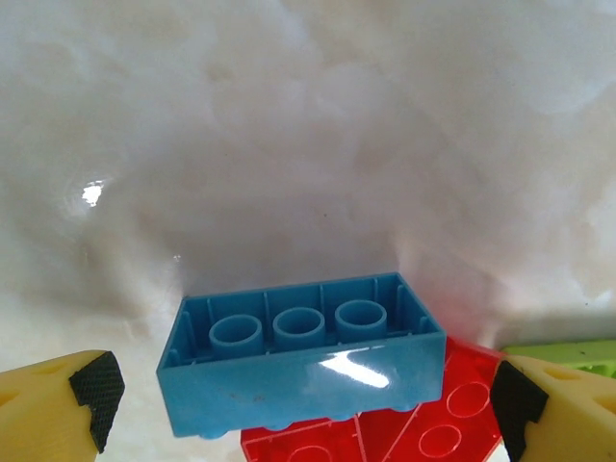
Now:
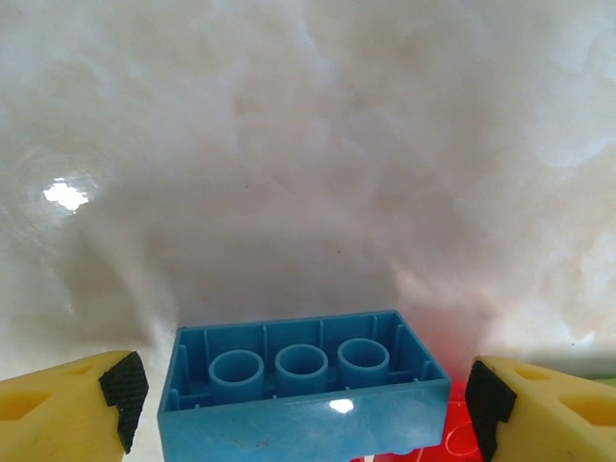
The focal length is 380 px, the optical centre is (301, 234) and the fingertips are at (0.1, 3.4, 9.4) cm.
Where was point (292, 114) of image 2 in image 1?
[264, 77]
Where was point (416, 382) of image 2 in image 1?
[409, 336]
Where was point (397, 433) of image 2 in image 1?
[393, 388]
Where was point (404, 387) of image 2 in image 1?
[398, 341]
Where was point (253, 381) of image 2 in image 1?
[251, 341]
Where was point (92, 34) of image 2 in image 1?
[66, 15]
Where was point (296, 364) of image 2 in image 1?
[294, 325]
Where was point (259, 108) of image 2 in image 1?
[231, 74]
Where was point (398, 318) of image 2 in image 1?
[399, 279]
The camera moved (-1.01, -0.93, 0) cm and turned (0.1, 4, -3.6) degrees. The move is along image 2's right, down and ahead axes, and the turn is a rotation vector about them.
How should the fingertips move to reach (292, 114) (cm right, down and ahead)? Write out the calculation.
In image 1: (264, 77)
Lens distortion: small
Without the rotation = (264, 77) rotated by (-0.1, -4, 3.6) degrees = (247, 74)
Disparity in x = 247 - 292 = -45 px
Pixels from centre = 247 - 301 = -54 px
Depth = (focal length * move right - pixels from centre * move ahead) / disparity = (380 * (-1.01) - (-54) * 0) / (-45) = (-383.8 - 0) / (-45) = -383.8 / (-45) = 8.5 cm
Right of the camera = (x - centre x) * depth / focal length = (292 - 301) * 8.5 / 380 = -0.2 cm
Down from the camera = (y - centre y) * depth / focal length = (114 - 234) * 8.5 / 380 = -2.7 cm
From the fingertips = (right, down, depth) - fingertips = (-0.2, -2.7, 8.5) - (0.1, 3.4, 9.4) = (-0.3, -6.1, -0.9) cm
Between the fingers? no
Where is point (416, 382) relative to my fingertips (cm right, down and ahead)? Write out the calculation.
In image 1: (409, 336)
Lens distortion: small
Without the rotation = (409, 336) rotated by (-0.1, -4, 3.6) degrees = (374, 341)
Disparity in x = 374 - 416 = -42 px
Pixels from centre = 374 - 301 = 73 px
Depth = (focal length * move right - pixels from centre * move ahead) / disparity = (380 * (-1.01) - 73 * 0) / (-42) = (-383.8 - 0) / (-42) = -383.8 / (-42) = 9.1 cm
Right of the camera = (x - centre x) * depth / focal length = (416 - 301) * 9.1 / 380 = 2.8 cm
Down from the camera = (y - centre y) * depth / focal length = (382 - 234) * 9.1 / 380 = 3.5 cm
From the fingertips = (right, down, depth) - fingertips = (2.8, 3.5, 9.1) - (0.1, 3.4, 9.4) = (2.7, 0.1, -0.3) cm
Between the fingers? maybe
